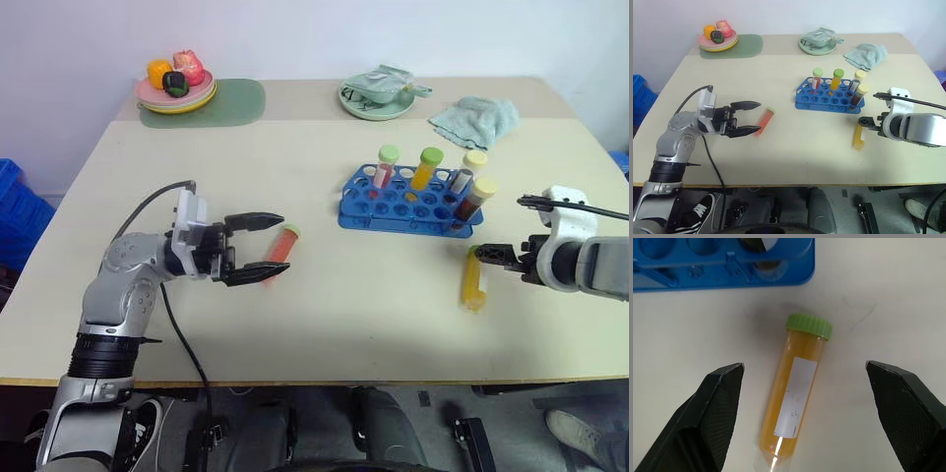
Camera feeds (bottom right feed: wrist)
From where the picture was taken, the yellow tube at (796, 387) is about 147 mm away.
Between the spot at (693, 257) and the spot at (763, 313), the object deeper in the scene is the spot at (763, 313).
With the spot at (928, 413) set to zero depth, the spot at (683, 280) sits at 115 mm.
